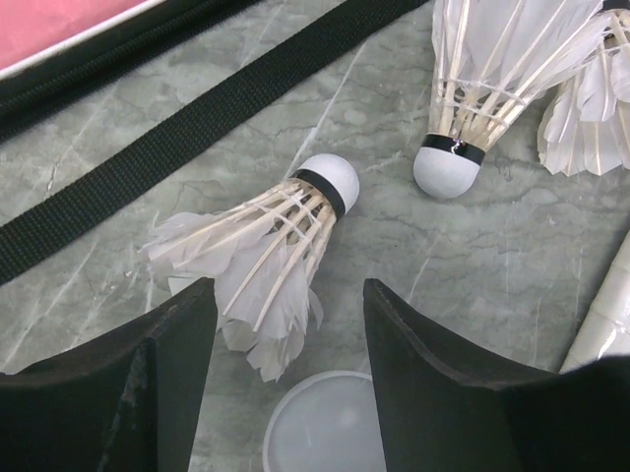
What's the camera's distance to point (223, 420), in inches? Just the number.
7.0
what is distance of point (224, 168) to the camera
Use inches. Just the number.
7.0
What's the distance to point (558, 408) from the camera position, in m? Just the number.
0.040
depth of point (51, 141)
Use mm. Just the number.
162
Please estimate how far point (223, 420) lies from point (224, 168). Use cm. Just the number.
10.6
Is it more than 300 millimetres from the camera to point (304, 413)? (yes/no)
no
